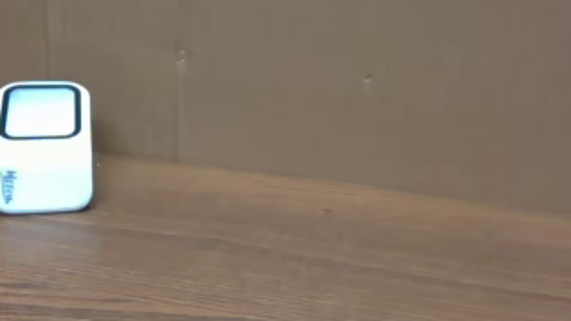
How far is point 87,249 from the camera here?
0.47m

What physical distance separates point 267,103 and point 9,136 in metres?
0.26

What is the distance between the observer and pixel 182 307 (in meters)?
0.41

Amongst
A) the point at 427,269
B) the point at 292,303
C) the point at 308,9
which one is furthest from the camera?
the point at 308,9

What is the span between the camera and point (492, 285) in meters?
0.48

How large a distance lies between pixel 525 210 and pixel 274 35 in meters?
0.32

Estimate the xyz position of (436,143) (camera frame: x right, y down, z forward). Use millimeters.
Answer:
(154, -17, 616)

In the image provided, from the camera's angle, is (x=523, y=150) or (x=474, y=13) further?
(x=523, y=150)

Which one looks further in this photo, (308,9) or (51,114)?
(308,9)

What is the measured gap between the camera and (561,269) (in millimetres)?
519

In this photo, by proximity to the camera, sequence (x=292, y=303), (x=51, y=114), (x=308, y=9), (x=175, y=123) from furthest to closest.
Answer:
(x=175, y=123), (x=308, y=9), (x=51, y=114), (x=292, y=303)

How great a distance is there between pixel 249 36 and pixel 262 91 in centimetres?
5.7

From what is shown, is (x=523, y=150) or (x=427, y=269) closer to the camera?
(x=427, y=269)

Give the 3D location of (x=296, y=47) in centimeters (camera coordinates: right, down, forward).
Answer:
(0.9, -11.3, 59.6)

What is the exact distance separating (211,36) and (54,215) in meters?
0.24

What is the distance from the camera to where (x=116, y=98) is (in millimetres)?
637

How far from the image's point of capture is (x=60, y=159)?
1.642 ft

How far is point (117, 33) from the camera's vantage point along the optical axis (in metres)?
0.61

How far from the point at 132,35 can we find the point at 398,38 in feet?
0.89

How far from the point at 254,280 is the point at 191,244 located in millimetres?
72

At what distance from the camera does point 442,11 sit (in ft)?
1.86

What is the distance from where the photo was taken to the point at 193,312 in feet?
1.34

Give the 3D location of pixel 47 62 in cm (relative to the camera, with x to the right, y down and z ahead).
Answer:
(-26.3, -10.9, 63.1)
